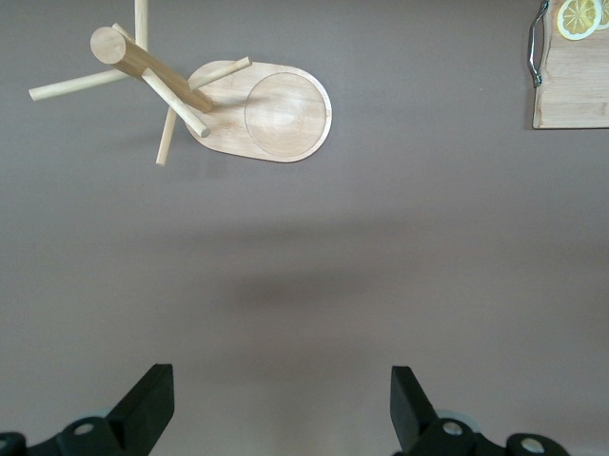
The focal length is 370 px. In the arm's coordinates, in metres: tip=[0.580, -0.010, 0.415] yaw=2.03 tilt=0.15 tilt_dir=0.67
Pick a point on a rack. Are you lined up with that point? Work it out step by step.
Rack: pixel (266, 112)
Where the gripper would land: (292, 210)
Offset right in the picture ≈ -0.034 m
Offset up in the picture ≈ 0.146 m
Picture right, in the arm's axes = (cos(yaw), sin(yaw)) = (cos(2.03), sin(2.03)) = (-0.443, 0.896)
Picture up, in the arm's axes = (-sin(yaw), cos(yaw)) = (-0.896, -0.443)
Move = offset right × picture right + offset up × picture up = -0.034 × (-0.443, 0.896) + 0.146 × (-0.896, -0.443) = (-0.116, -0.095) m
New position = tip + move = (0.580, -0.010) + (-0.116, -0.095) = (0.464, -0.105) m
Length of the move = √((-0.116)² + (-0.095)²) = 0.150 m
Lined up (within 0.02 m)? 0.150 ≥ 0.02, so no
